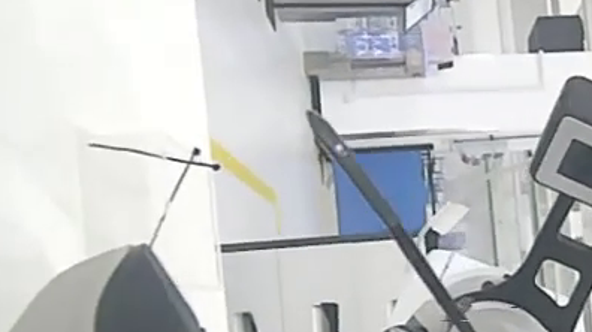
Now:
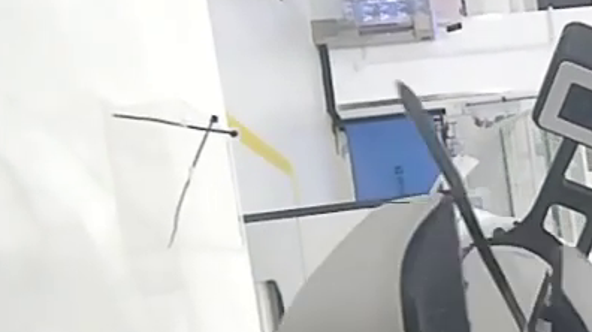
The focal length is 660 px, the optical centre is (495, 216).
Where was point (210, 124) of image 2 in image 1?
[191, 157]
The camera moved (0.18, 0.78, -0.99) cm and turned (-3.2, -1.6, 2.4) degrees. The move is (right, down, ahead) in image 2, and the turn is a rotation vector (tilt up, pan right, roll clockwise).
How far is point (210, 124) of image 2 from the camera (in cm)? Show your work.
Same point in image 1: (191, 157)
Lens distortion: small
Without the rotation = (191, 157) rotated by (3.2, 1.6, -2.4) degrees = (208, 133)
Shift in y = 133 - 124 = 9 px, too small to triangulate
Depth by eye ~ 62.8 cm
